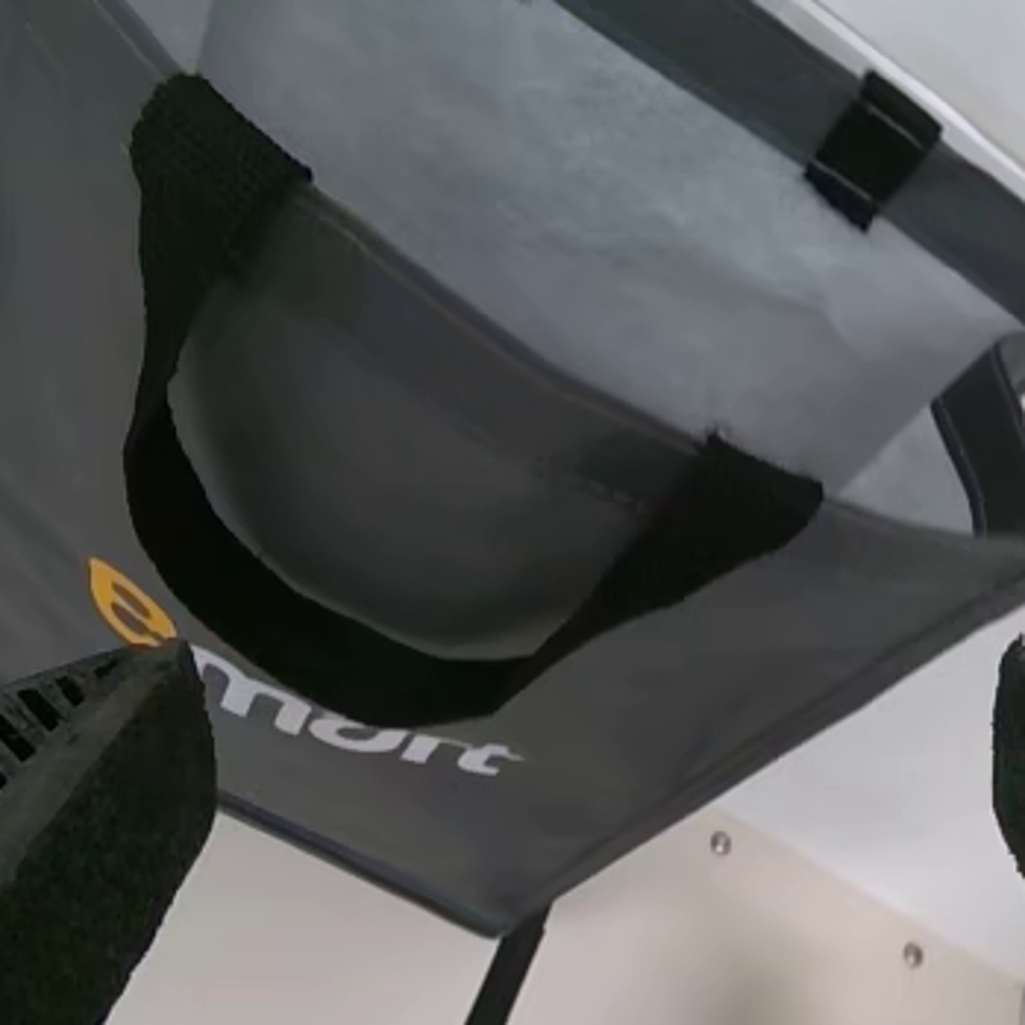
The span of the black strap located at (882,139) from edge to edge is 3.5 centimeters.
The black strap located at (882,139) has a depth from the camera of 32.0 centimeters.
